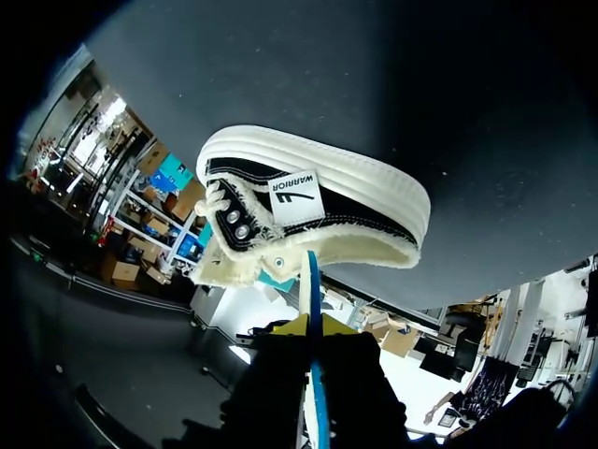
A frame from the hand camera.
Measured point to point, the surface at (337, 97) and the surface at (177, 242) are 296.8 centimeters apart.
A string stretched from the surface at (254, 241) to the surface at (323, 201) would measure 5.0 centimeters.
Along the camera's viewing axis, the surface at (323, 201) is 12.3 centimeters out.
